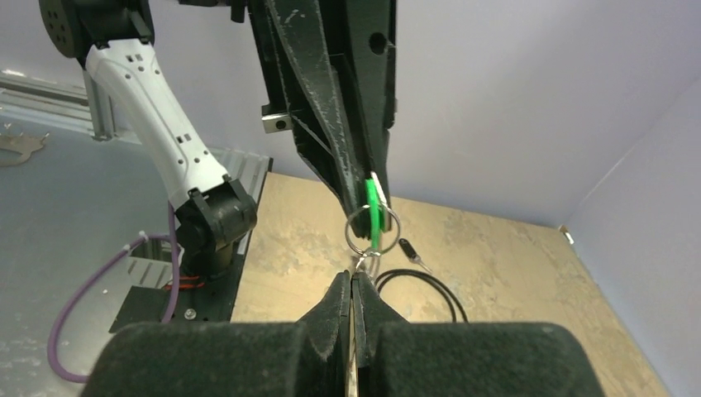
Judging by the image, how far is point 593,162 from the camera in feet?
2.60

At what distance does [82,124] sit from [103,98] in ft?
0.27

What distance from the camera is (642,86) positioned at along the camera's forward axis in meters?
0.68

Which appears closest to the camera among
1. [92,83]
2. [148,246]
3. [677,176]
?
[148,246]

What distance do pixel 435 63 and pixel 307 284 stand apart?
0.44 metres

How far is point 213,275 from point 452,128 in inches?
20.46

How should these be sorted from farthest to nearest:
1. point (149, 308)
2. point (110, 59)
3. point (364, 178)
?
point (149, 308), point (110, 59), point (364, 178)

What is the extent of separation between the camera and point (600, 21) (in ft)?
1.98

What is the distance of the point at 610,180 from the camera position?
80.2 centimetres

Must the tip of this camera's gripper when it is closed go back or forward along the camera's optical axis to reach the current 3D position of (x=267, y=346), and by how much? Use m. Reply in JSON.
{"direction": "back", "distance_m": 0.115}

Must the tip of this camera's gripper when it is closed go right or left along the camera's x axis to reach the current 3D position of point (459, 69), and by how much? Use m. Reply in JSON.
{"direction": "right", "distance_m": 0.187}

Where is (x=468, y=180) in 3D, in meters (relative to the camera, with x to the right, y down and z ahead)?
(0.250, -0.051, 0.810)

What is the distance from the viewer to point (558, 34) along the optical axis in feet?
2.02

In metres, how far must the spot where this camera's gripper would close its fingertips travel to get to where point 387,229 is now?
0.02

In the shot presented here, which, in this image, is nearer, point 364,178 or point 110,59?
point 364,178

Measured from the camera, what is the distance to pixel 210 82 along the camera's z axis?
649 mm

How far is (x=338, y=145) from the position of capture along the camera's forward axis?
0.498ft

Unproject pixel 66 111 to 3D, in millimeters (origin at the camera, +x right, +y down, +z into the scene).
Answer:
(-561, -178, 684)

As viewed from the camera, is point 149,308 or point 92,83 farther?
point 92,83

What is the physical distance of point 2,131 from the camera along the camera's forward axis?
596mm

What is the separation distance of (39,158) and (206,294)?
388 mm

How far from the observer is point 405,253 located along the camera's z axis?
2.168 feet

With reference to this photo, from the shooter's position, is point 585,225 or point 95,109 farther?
point 585,225

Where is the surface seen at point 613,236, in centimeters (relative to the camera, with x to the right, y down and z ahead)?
(55.6, 7.1, 77.0)

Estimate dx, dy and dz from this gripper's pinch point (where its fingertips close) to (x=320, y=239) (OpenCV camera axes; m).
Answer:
(-0.063, 0.037, 0.484)

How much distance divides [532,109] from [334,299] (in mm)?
729

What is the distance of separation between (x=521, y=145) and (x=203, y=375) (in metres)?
0.82
